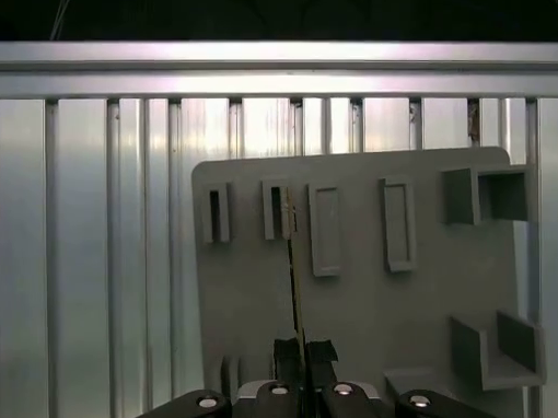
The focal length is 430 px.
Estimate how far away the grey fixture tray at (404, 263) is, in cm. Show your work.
True span ≈ 20.5 cm
Edge pixels: (200, 300), (515, 283)
Span in the image = √((515 − 200)² + (300 − 283)²) = 315 px
Distance = focal length × true span ÷ span in the image = 430 × 20.5 ÷ 315 = 28.0 cm
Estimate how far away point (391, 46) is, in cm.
28.7
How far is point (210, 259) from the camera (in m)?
0.274
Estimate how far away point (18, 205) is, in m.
0.281
